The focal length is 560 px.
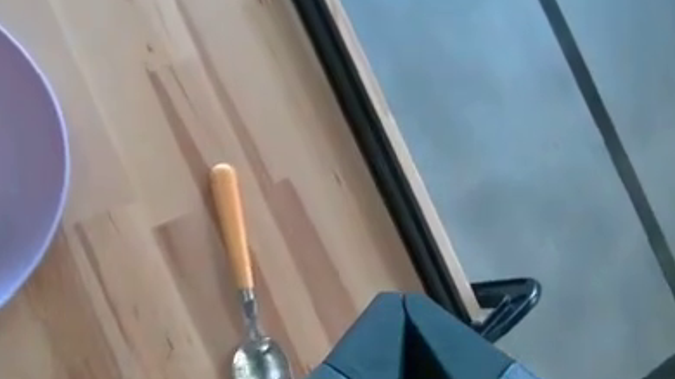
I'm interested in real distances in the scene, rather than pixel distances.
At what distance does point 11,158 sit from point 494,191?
4.576 ft

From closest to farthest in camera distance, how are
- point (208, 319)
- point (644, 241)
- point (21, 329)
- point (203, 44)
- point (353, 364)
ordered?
point (353, 364), point (21, 329), point (208, 319), point (203, 44), point (644, 241)

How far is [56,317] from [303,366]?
180 millimetres

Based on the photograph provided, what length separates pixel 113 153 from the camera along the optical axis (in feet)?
1.370

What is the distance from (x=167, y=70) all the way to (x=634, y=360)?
1.722 meters

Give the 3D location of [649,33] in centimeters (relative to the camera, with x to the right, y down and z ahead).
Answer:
(113.9, -56.6, 203.1)

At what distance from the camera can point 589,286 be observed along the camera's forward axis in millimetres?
1662

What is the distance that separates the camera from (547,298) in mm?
1593

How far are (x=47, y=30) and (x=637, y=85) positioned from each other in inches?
78.57

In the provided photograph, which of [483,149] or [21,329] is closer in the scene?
[21,329]

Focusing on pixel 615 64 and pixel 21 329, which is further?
pixel 615 64

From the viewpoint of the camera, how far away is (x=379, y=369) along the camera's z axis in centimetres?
7.2

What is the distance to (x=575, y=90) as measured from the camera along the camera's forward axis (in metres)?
1.822

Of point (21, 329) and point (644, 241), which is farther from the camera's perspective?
point (644, 241)

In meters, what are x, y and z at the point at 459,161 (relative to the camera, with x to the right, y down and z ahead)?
(0.346, -0.077, 1.582)

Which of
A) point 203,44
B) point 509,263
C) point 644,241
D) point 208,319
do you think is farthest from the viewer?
point 644,241

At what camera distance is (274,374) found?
0.420m

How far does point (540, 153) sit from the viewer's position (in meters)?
1.704

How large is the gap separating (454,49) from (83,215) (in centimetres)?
143.6

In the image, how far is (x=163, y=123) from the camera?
43.6 cm

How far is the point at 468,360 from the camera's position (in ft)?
0.243

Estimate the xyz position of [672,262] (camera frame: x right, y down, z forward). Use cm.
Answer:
(111.5, 24.2, 181.7)

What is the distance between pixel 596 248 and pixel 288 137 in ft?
4.956
